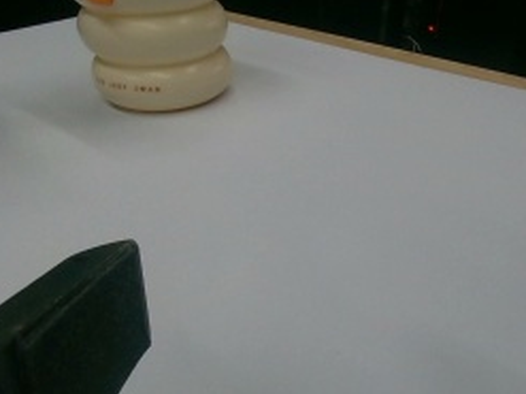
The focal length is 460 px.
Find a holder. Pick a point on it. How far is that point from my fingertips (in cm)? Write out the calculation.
Where the fingertips would meet: at (370, 271), depth ≈ 11.2 cm
Holder: at (158, 47), depth ≈ 30.1 cm
Forward = object depth - fingertip depth = 30.1 - 11.2 = 18.9 cm
Right of the fingertips ≈ -12.3 cm
Down from the fingertips ≈ -13.5 cm
Distance = √(forward² + right² + down²) = √(18.9² + (-12.3)² + (-13.5)²) = 26.3 cm
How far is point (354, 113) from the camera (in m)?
0.338
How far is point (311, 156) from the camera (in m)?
0.287
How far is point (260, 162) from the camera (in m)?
0.279
